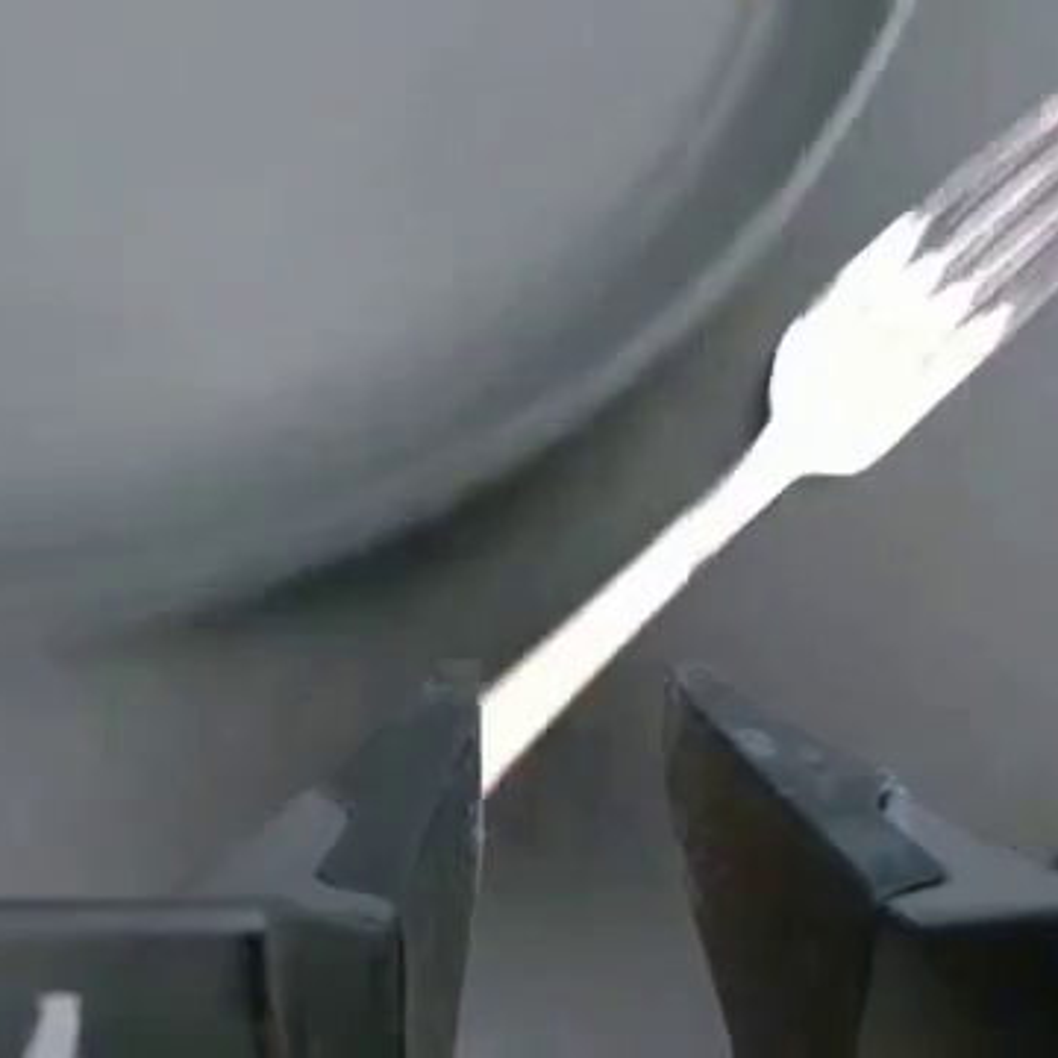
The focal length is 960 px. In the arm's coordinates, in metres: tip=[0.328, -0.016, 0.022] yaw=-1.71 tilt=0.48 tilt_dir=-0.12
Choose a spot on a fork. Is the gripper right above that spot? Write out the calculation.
Fork: pixel (941, 280)
Where the gripper would land: (565, 684)
Offset right in the image ≈ 0.059 m
Offset up in the image ≈ 0.063 m
Image right, in the arm's axes = (cos(yaw), sin(yaw)) = (cos(-1.71), sin(-1.71)) = (-0.139, -0.990)
Image up, in the arm's axes = (-sin(yaw), cos(yaw)) = (0.990, -0.139)
Move = offset right · image right + offset up · image up = 0.059 · (-0.139, -0.990) + 0.063 · (0.990, -0.139) = (0.054, -0.067) m
New position = tip + move = (0.328, -0.016) + (0.054, -0.067) = (0.382, -0.083) m
Distance to move = √(0.054² + (-0.067)²) = 0.086 m
Lined up (within 0.02 m)? 0.086 ≥ 0.02, so no
